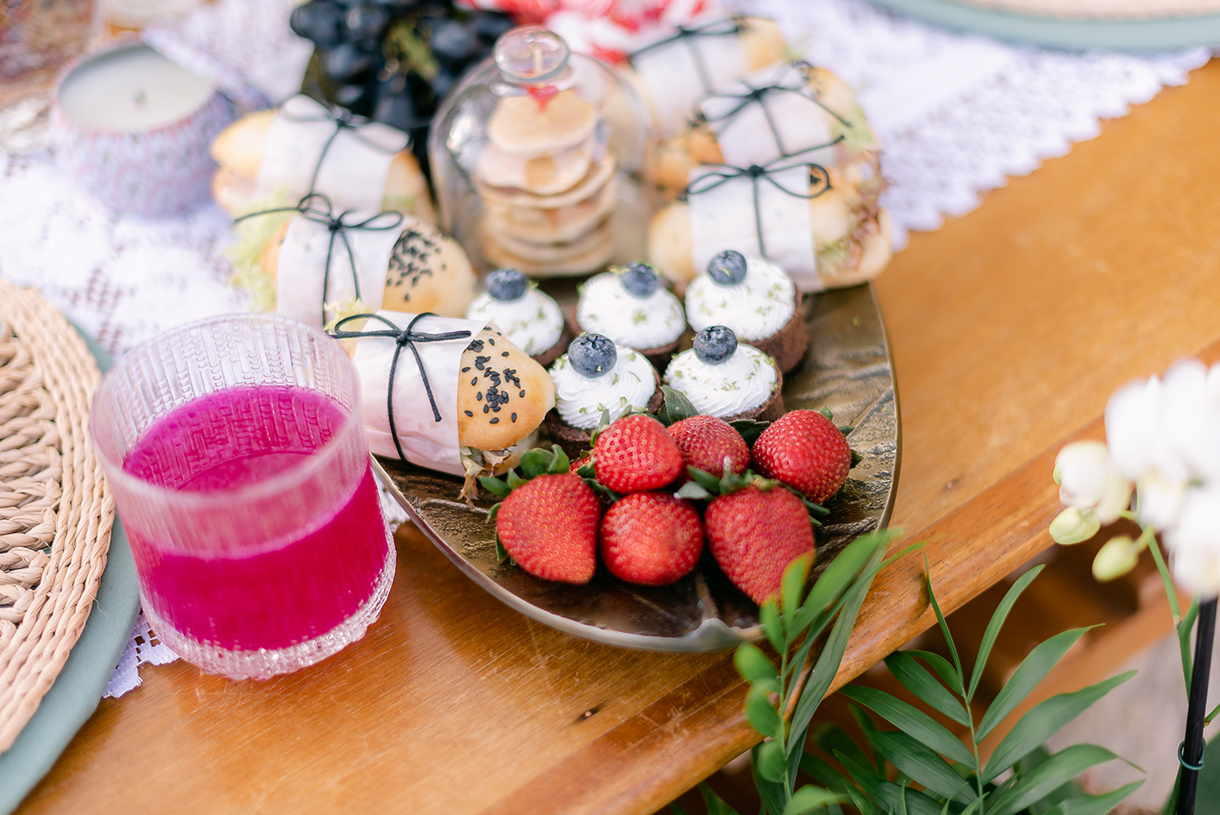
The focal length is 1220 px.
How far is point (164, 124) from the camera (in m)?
0.51
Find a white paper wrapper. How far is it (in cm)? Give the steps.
Location: (413, 392)
Edges: (409, 314), (419, 465)
Apparent span = sqrt((419 - 409)^2 + (465 - 314)^2) = 151 px
Physical span: about 4.9 cm
Depth = focal length * physical span / apparent span = 1220 * 4.9 / 151 = 39.6 cm
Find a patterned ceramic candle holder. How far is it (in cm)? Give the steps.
Location: (137, 128)
Edges: (65, 68), (208, 187)
Apparent span = sqrt((208 - 65)^2 + (187 - 68)^2) = 186 px
Physical span: about 7.8 cm
Depth = focal length * physical span / apparent span = 1220 * 7.8 / 186 = 51.2 cm
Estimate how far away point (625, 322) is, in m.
0.43
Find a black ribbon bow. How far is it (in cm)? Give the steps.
Location: (335, 231)
Edges: (247, 213), (396, 228)
Apparent span = sqrt((396 - 247)^2 + (228 - 213)^2) = 150 px
Physical span: about 5.6 cm
Depth = focal length * physical span / apparent span = 1220 * 5.6 / 150 = 45.5 cm
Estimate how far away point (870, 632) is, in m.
0.38
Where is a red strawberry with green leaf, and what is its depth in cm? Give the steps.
Location: (546, 517)
Edges: (521, 456), (575, 583)
Apparent span = sqrt((575 - 521)^2 + (583 - 456)^2) = 138 px
Physical span: about 4.0 cm
Depth = focal length * physical span / apparent span = 1220 * 4.0 / 138 = 35.4 cm
